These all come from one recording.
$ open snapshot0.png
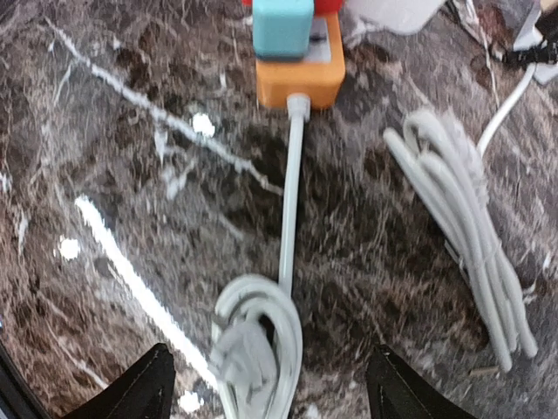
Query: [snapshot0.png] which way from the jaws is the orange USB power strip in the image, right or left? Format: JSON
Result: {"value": "right"}
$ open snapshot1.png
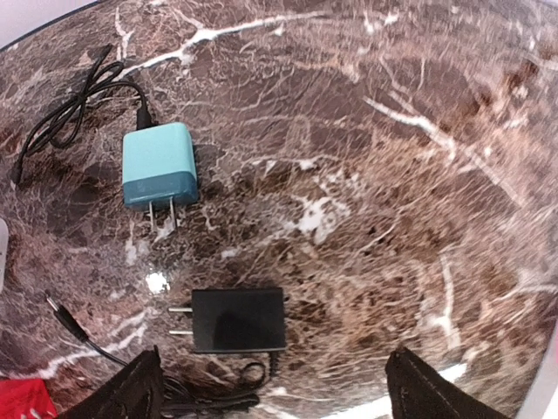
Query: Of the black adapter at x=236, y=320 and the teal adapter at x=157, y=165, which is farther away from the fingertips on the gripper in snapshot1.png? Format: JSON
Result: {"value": "teal adapter"}
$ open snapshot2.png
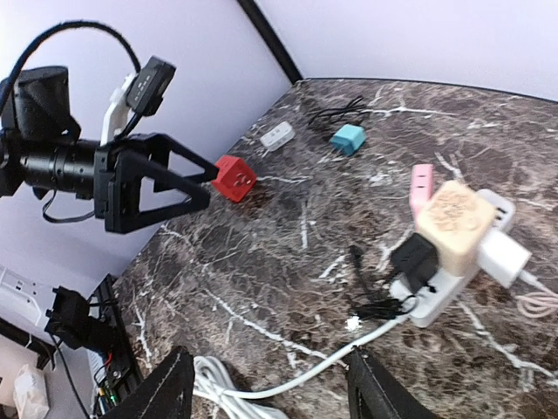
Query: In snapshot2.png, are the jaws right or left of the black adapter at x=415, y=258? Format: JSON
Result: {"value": "left"}
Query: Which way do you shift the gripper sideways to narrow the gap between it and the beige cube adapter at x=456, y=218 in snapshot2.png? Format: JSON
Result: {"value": "right"}
